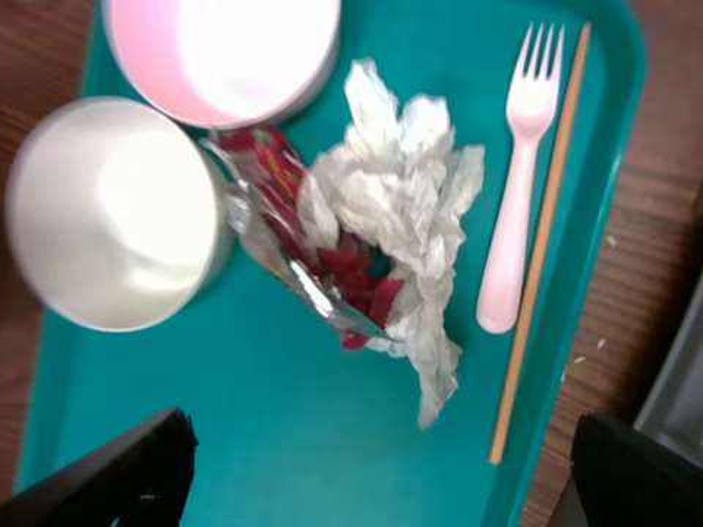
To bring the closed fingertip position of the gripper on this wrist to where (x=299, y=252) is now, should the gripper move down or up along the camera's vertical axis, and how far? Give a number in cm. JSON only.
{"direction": "up", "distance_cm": 3.9}

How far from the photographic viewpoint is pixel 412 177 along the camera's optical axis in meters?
0.230

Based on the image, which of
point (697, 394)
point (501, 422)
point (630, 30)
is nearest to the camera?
point (697, 394)

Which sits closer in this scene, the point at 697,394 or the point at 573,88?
the point at 697,394

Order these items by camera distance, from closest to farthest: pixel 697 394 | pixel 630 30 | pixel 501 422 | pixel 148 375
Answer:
1. pixel 697 394
2. pixel 630 30
3. pixel 501 422
4. pixel 148 375

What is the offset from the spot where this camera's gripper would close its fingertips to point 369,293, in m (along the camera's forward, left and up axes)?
(0.135, -0.003, 0.020)

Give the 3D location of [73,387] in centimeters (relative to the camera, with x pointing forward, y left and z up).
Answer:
(32.1, 18.1, -8.1)

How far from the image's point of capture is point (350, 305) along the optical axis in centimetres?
22.8

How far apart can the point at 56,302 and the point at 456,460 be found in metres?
0.236

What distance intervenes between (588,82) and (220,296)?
9.41 inches

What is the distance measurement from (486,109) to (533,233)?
7.2cm

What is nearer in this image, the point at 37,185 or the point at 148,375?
the point at 37,185

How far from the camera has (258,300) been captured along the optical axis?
0.289 m

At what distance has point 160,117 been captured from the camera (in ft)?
0.788

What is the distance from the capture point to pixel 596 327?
0.252 metres

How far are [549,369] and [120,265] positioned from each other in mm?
256

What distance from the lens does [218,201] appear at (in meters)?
0.239

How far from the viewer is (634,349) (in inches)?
9.80

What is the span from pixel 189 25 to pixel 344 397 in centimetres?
23.1

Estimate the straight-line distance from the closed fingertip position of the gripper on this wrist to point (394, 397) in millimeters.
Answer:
187

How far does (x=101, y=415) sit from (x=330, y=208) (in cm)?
21.7

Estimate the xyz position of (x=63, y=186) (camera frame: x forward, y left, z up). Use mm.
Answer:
(276, 161, 43)

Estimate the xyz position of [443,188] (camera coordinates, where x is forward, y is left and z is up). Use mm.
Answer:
(244, -48, 39)

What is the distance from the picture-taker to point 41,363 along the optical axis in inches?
12.12

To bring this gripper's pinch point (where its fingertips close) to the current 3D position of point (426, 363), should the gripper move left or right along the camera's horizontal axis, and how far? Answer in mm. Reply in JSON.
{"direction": "right", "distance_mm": 32}

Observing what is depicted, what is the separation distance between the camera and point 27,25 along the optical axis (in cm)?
30.9

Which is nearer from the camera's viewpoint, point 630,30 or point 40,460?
point 630,30
